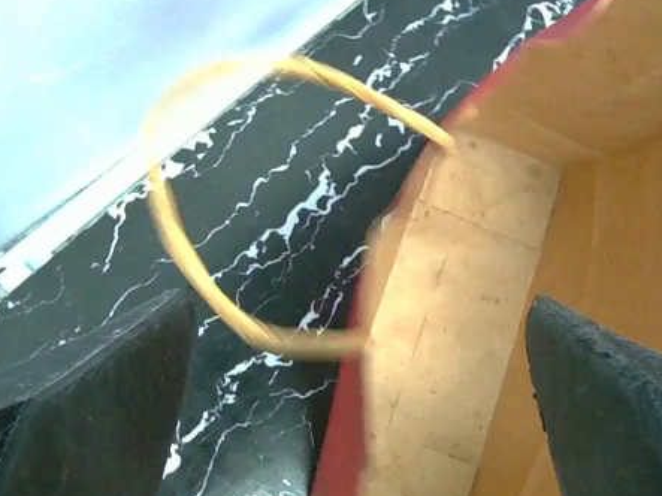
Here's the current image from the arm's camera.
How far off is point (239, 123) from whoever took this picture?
It's about 45.4 cm away.
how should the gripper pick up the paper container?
gently, by its cord loop
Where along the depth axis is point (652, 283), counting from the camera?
Point (652, 283) sits about 31.0 cm away.
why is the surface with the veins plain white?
it's not, it's black with white veins
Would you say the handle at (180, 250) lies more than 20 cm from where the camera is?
yep
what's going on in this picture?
two dark gripper fingers are over a paper bag or box with a yellowish cord loop, resting on a dark surface with white veins.
